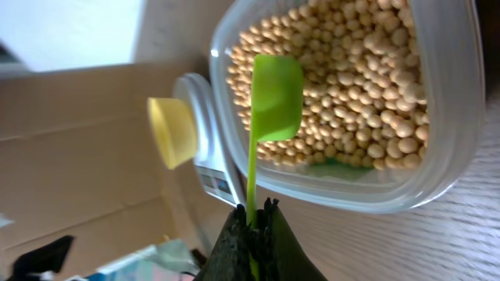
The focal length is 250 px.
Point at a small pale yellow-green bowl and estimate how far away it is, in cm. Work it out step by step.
Location: (169, 110)
Opposite edges: (166, 98), (182, 162)
Span in pixels = √((182 - 166)² + (162 - 98)²) = 66 px
True span ≈ 9.9 cm
Depth = focal length · true span / span in pixels = 250 · 9.9 / 66 = 37.5 cm
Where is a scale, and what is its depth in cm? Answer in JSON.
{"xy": [214, 164], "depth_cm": 40.5}
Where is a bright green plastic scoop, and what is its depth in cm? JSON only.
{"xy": [278, 77], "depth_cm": 12.0}
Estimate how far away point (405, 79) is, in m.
0.10
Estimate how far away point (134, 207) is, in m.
1.10
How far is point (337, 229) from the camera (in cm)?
22.8
